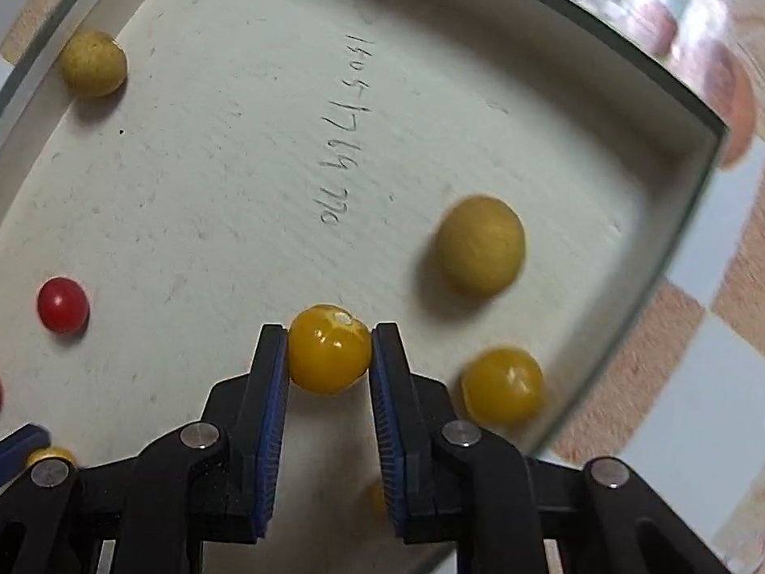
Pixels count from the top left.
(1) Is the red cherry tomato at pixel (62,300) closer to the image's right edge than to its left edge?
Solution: no
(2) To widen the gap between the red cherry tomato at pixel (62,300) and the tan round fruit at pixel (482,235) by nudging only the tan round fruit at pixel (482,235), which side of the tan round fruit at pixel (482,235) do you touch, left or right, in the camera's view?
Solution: left
